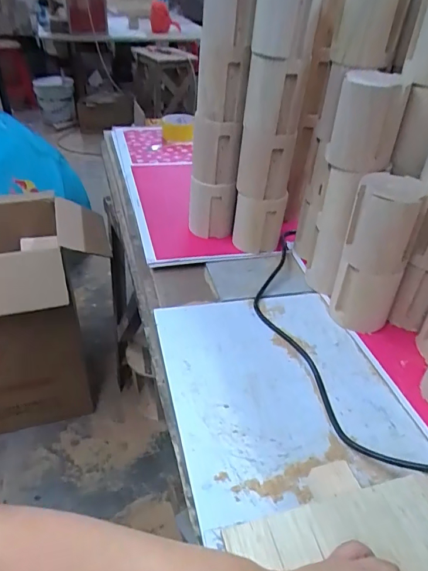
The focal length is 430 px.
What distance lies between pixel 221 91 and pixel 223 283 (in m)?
0.30

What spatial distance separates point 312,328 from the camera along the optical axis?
0.58 metres

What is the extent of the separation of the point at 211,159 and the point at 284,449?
464 mm

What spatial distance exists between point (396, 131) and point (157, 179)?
0.68 m

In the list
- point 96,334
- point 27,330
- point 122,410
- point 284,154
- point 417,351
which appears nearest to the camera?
point 417,351

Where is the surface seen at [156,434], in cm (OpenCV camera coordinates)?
(-15.7, 40.9, 116.6)

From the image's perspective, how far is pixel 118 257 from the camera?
99.2 cm

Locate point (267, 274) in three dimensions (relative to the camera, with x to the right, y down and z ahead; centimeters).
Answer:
(8.3, -1.8, 66.9)

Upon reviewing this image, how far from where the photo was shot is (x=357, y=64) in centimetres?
55.6

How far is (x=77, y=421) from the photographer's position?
1227 millimetres

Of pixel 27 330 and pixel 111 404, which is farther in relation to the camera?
pixel 111 404

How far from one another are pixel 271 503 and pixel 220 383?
0.15m

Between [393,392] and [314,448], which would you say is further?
[393,392]

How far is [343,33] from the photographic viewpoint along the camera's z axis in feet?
1.78

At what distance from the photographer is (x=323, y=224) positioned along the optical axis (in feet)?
2.00

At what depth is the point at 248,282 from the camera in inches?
25.67

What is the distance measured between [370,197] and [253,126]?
0.25 meters

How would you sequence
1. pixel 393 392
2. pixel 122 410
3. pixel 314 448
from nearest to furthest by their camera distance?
1. pixel 314 448
2. pixel 393 392
3. pixel 122 410

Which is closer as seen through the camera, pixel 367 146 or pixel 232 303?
pixel 367 146

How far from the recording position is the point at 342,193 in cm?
55.3

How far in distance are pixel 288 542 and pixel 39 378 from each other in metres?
0.89

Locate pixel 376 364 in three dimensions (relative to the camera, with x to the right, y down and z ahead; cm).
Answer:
(20.9, 10.3, 54.9)

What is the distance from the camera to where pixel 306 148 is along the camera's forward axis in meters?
0.76
